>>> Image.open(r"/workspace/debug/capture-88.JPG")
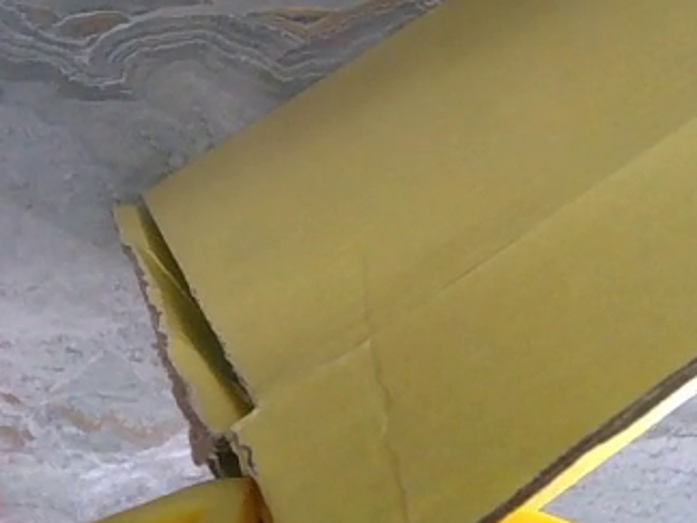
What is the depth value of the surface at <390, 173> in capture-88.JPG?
Roughly 13.9 centimetres

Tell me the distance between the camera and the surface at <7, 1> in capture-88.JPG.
Roughly 19.2 centimetres

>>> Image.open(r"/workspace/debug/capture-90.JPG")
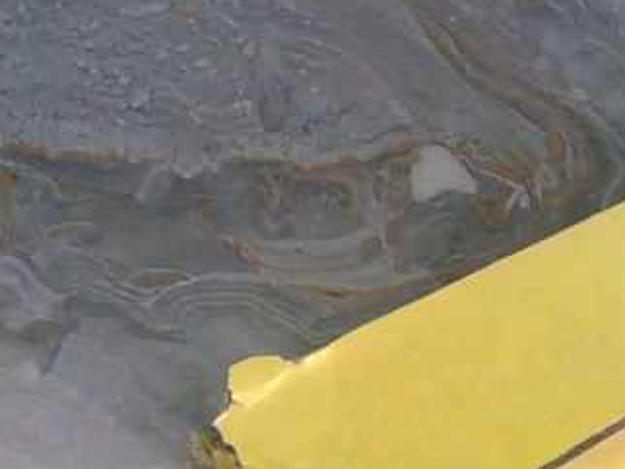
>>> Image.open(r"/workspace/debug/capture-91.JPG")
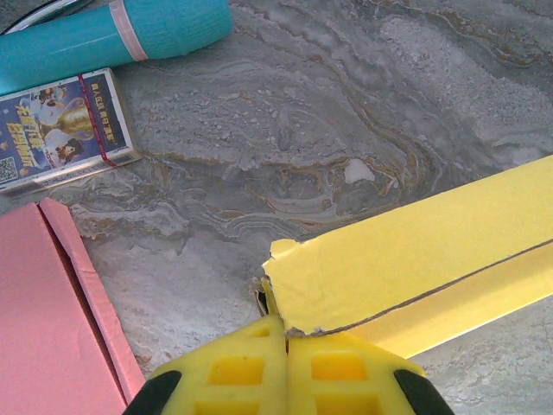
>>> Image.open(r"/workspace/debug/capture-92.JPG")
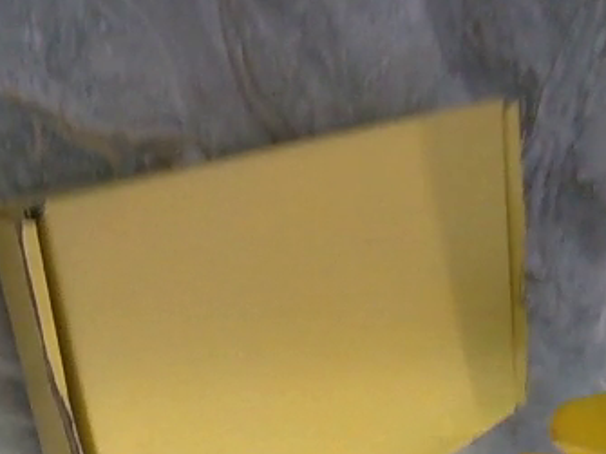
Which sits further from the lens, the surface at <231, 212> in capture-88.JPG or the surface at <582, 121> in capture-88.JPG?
The surface at <231, 212> in capture-88.JPG

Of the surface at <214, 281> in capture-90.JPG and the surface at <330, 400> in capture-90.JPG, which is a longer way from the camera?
The surface at <214, 281> in capture-90.JPG

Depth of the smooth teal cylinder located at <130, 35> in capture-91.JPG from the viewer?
Roughly 20.6 centimetres

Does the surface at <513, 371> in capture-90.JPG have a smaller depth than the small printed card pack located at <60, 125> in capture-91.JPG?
Yes

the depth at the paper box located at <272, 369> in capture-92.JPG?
Roughly 21.3 centimetres

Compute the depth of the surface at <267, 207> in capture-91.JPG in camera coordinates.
Roughly 23.2 centimetres

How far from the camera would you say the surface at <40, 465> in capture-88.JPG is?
Roughly 22.0 centimetres

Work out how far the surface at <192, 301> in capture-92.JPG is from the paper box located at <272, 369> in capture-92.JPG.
Roughly 3.8 centimetres

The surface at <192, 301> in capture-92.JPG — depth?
Roughly 19.1 centimetres

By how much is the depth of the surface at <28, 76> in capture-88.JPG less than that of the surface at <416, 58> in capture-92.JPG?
10.6 centimetres

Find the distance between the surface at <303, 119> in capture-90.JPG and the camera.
Roughly 24.3 centimetres

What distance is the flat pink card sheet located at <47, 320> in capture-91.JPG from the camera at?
Roughly 18.0 centimetres

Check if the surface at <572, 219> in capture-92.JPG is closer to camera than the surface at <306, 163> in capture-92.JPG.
No

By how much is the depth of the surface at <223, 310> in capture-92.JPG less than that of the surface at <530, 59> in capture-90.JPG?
6.3 centimetres

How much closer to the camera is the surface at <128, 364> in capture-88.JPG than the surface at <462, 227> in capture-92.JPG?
5.4 centimetres

